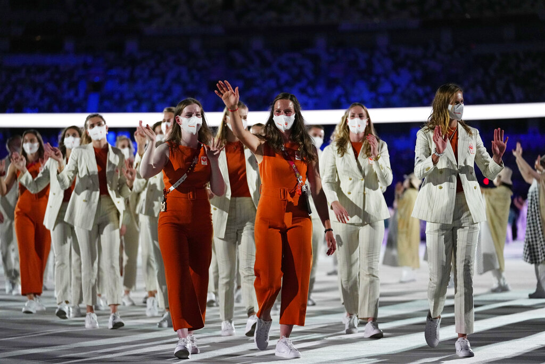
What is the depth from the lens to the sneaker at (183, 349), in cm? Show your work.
Edges: (182, 338), (182, 359)
Actual span across the line of sight: about 13.7 cm
Span in pixels = 359 - 338 = 21 px
Focal length: about 1870 px
Distance = focal length * actual span / span in pixels = 1870 * 13.7 / 21 = 1220.0 cm
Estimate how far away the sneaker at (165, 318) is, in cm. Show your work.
Edges: (167, 310), (167, 328)
Actual span across the line of sight: about 14.3 cm
Span in pixels = 328 - 310 = 18 px
Distance = focal length * actual span / span in pixels = 1870 * 14.3 / 18 = 1485.6 cm
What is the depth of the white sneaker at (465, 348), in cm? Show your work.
Edges: (464, 337), (464, 357)
Actual span across the line of sight: about 13.9 cm
Span in pixels = 357 - 337 = 20 px
Distance = focal length * actual span / span in pixels = 1870 * 13.9 / 20 = 1299.7 cm
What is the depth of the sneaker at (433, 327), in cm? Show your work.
Edges: (428, 311), (433, 347)
Actual span across the line of sight: about 25.3 cm
Span in pixels = sqrt((433 - 428)^2 + (347 - 311)^2) = 36 px
Distance = focal length * actual span / span in pixels = 1870 * 25.3 / 36 = 1314.2 cm
